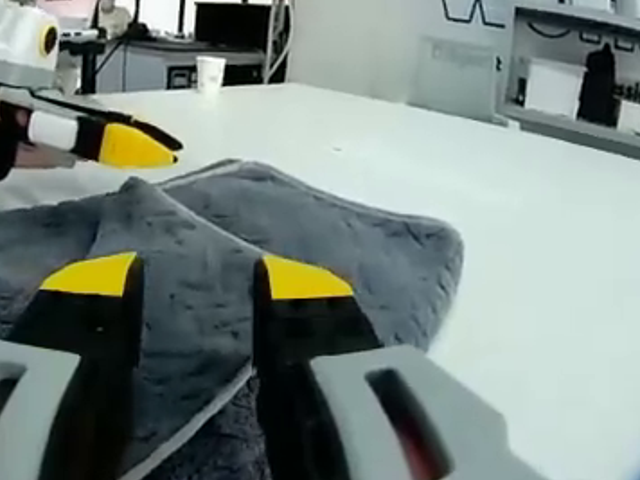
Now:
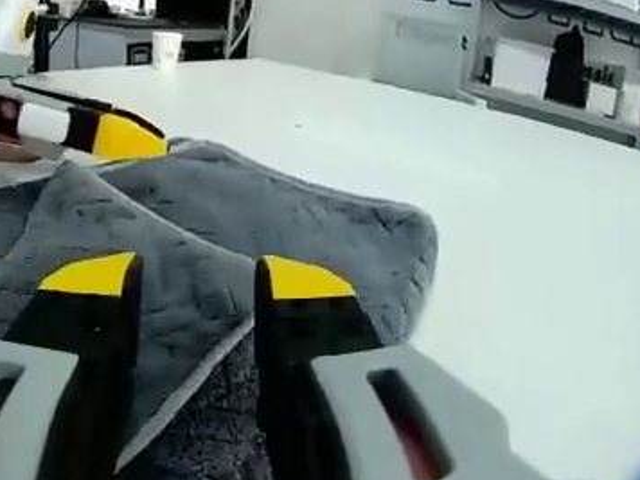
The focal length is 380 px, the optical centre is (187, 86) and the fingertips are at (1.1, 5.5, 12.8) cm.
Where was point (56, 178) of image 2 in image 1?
[124, 192]
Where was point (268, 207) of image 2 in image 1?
[312, 222]
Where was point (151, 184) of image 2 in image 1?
[207, 200]
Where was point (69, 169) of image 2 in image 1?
[136, 185]
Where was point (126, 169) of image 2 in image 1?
[185, 186]
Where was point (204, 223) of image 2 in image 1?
[255, 235]
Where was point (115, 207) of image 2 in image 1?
[179, 219]
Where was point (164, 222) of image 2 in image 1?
[224, 233]
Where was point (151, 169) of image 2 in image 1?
[206, 187]
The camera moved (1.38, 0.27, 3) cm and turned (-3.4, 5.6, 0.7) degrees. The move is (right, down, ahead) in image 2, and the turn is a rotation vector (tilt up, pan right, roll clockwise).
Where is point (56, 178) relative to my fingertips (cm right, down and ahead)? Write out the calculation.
Same point in image 1: (124, 192)
Lens distortion: too large to triangulate
Depth by eye ≈ 21.8 cm
Right of the camera ≈ -8.0 cm
Down from the camera ≈ 5.7 cm
From the fingertips = (right, down, depth) − fingertips = (-8.0, 5.7, 21.8) − (1.1, 5.5, 12.8) = (-9.1, 0.2, 9.0) cm
Between the fingers? no
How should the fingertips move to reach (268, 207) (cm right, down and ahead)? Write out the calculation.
Same point in image 1: (312, 222)
Lens distortion: too large to triangulate
Depth by eye ≈ 24.2 cm
Right of the camera ≈ 5.5 cm
Down from the camera ≈ 8.2 cm
From the fingertips = (right, down, depth) − fingertips = (5.5, 8.2, 24.2) − (1.1, 5.5, 12.8) = (4.4, 2.7, 11.4) cm
Between the fingers? no
